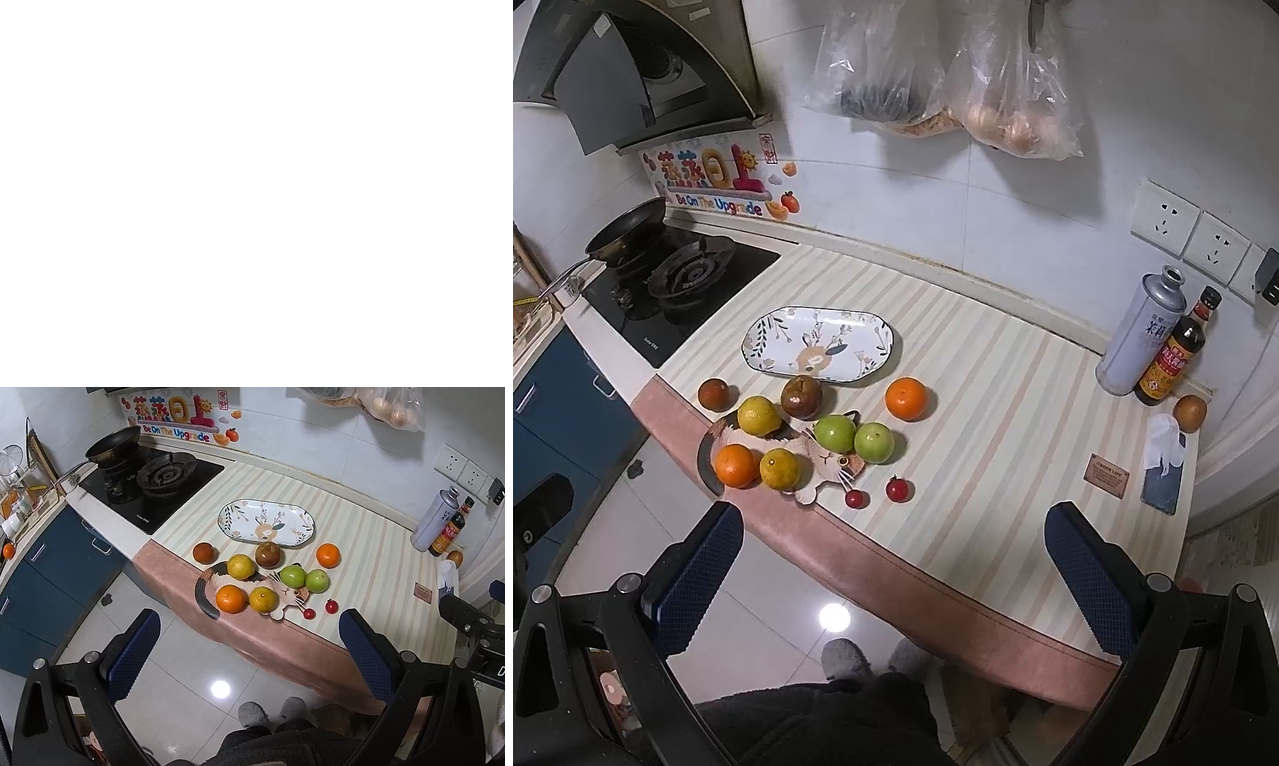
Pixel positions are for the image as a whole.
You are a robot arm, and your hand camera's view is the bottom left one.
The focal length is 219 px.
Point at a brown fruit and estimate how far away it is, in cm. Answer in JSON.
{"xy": [204, 552], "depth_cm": 54.3}
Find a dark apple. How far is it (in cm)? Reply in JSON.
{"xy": [267, 554], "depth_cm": 52.5}
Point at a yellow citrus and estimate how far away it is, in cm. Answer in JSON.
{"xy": [241, 567], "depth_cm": 50.8}
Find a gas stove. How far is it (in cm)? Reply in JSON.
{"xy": [150, 481], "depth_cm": 76.8}
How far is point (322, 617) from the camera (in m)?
0.478
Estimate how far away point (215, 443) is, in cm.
85.8
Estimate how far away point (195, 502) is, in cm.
72.0
